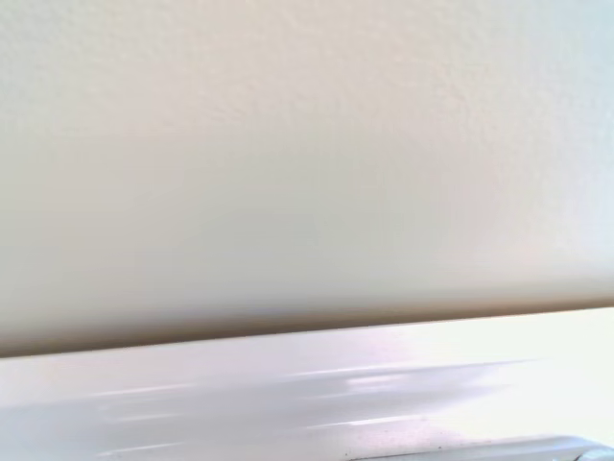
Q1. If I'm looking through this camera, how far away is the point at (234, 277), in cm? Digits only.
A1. 23.7

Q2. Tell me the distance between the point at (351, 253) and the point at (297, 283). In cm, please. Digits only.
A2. 2.6

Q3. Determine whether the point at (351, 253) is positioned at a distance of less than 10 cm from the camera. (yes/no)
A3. no

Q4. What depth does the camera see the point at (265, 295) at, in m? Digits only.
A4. 0.245

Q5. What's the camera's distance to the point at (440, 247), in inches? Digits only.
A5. 9.7

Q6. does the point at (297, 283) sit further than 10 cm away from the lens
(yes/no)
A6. yes

